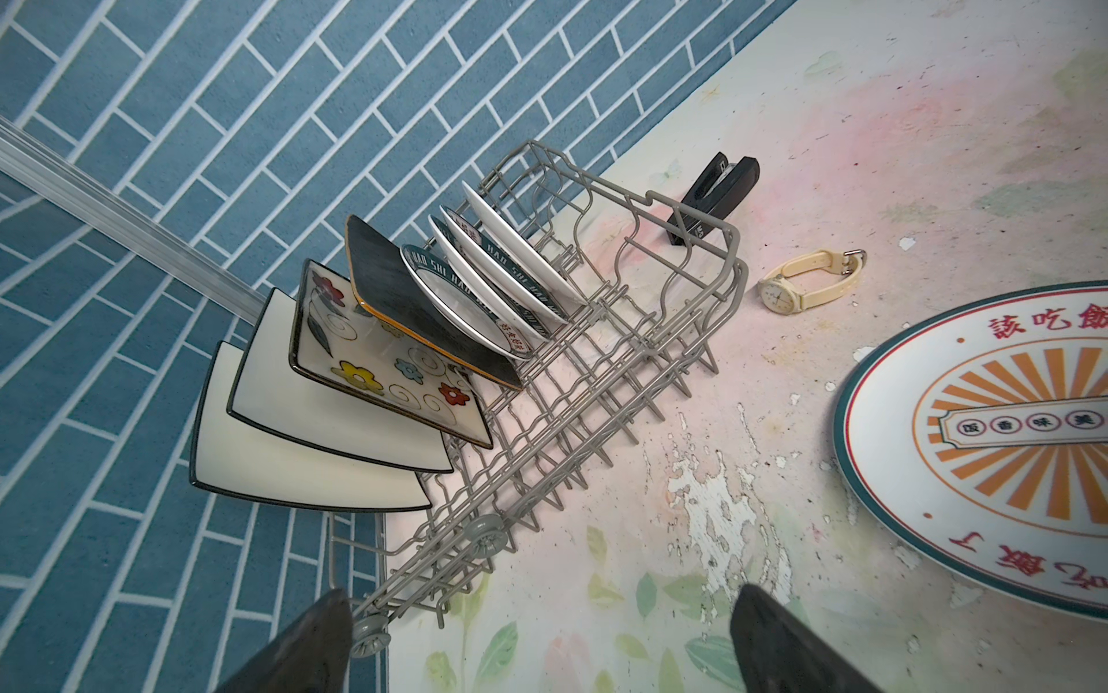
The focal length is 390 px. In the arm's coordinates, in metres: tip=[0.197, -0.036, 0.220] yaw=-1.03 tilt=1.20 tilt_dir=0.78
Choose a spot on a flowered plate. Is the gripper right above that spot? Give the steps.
Flowered plate: pixel (348, 350)
Going straight down, the gripper lands at: (723, 653)
Gap right in the picture ≈ -0.235 m
Gap up in the picture ≈ 0.213 m
Picture right, in the arm's axes = (cos(yaw), sin(yaw)) = (cos(-1.03), sin(-1.03)) = (0.515, -0.857)
Picture up, in the arm's axes = (-sin(yaw), cos(yaw)) = (0.857, 0.515)
Move = gap right · picture right + gap up · picture up = -0.235 · (0.515, -0.857) + 0.213 · (0.857, 0.515) = (0.062, 0.311) m
Target = tip + move = (0.197, -0.036) + (0.062, 0.311) = (0.259, 0.275) m
Length of the move = √(0.062² + 0.311²) = 0.317 m
Lined up (within 0.02 m)? 0.317 ≥ 0.02, so no
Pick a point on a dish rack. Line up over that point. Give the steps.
Dish rack: pixel (663, 294)
Going straight down, the gripper lands at: (723, 653)
Gap right in the picture ≈ 0.023 m (measured in the arm's xy plane; from this camera angle, the point appears left of the landing spot)
Gap up in the picture ≈ 0.280 m
Picture right, in the arm's axes = (cos(yaw), sin(yaw)) = (cos(-1.03), sin(-1.03)) = (0.515, -0.857)
Picture up, in the arm's axes = (-sin(yaw), cos(yaw)) = (0.857, 0.515)
Move = gap right · picture right + gap up · picture up = 0.023 · (0.515, -0.857) + 0.280 · (0.857, 0.515) = (0.252, 0.124) m
Target = tip + move = (0.197, -0.036) + (0.252, 0.124) = (0.449, 0.088) m
Length of the move = √(0.252² + 0.124²) = 0.281 m
Lined up before moving (within 0.02 m)? 0.281 ≥ 0.02, so no
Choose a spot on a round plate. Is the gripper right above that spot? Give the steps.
Round plate: pixel (971, 412)
Going straight down, the gripper lands at: (723, 653)
Gap right in the picture ≈ 0.170 m
Gap up in the picture ≈ 0.103 m
Picture right, in the arm's axes = (cos(yaw), sin(yaw)) = (cos(-1.03), sin(-1.03)) = (0.515, -0.857)
Picture up, in the arm's axes = (-sin(yaw), cos(yaw)) = (0.857, 0.515)
Move = gap right · picture right + gap up · picture up = 0.170 · (0.515, -0.857) + 0.103 · (0.857, 0.515) = (0.176, -0.093) m
Target = tip + move = (0.197, -0.036) + (0.176, -0.093) = (0.373, -0.129) m
Length of the move = √(0.176² + (-0.093)²) = 0.199 m
Lined up (within 0.02 m)? 0.199 ≥ 0.02, so no
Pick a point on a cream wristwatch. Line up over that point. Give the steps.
Cream wristwatch: pixel (782, 297)
Going straight down, the gripper lands at: (723, 653)
Gap right in the picture ≈ 0.112 m
Gap up in the picture ≈ 0.219 m
Picture right, in the arm's axes = (cos(yaw), sin(yaw)) = (cos(-1.03), sin(-1.03)) = (0.515, -0.857)
Picture up, in the arm's axes = (-sin(yaw), cos(yaw)) = (0.857, 0.515)
Move = gap right · picture right + gap up · picture up = 0.112 · (0.515, -0.857) + 0.219 · (0.857, 0.515) = (0.245, 0.017) m
Target = tip + move = (0.197, -0.036) + (0.245, 0.017) = (0.442, -0.019) m
Length of the move = √(0.245² + 0.017²) = 0.246 m
Lined up before moving (within 0.02 m)? 0.246 ≥ 0.02, so no
